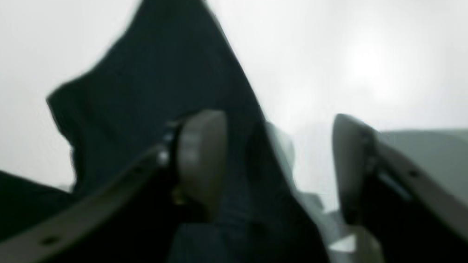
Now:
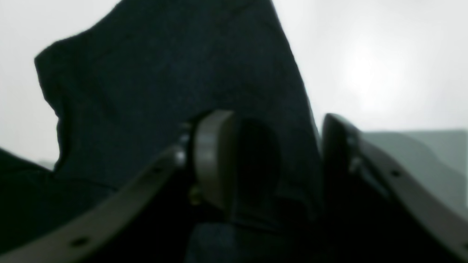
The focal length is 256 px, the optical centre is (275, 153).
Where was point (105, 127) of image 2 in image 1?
[120, 155]
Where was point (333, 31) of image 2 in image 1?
[284, 69]
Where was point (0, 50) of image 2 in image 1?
[34, 99]
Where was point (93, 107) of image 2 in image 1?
[110, 140]
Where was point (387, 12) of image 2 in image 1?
[320, 53]
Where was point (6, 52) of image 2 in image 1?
[39, 100]
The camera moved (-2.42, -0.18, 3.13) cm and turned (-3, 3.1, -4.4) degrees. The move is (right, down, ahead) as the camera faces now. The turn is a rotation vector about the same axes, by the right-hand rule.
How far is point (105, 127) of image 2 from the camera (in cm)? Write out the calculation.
Match in image 1: (120, 155)
Lens distortion: small
Corrected for the turn = (120, 155) rotated by (3, -3.1, 4.4) degrees = (101, 129)
Disparity in x = 101 - 105 = -4 px, too small to triangulate
Estimated depth ~ 15.4 cm
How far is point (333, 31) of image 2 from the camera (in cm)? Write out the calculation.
Match in image 1: (284, 69)
Lens distortion: small
Corrected for the turn = (284, 69) rotated by (3, -3.1, 4.4) degrees = (277, 54)
Disparity in x = 277 - 333 = -56 px
Pixels from centre = 277 - 275 = 2 px
Depth = (focal length * move right - pixels from centre * move ahead) / disparity = (256 * (-2.42) - 2 * 3.13) / (-56) = (-619.52 - 6.26) / (-56) = -625.78 / (-56) = 11.2 cm
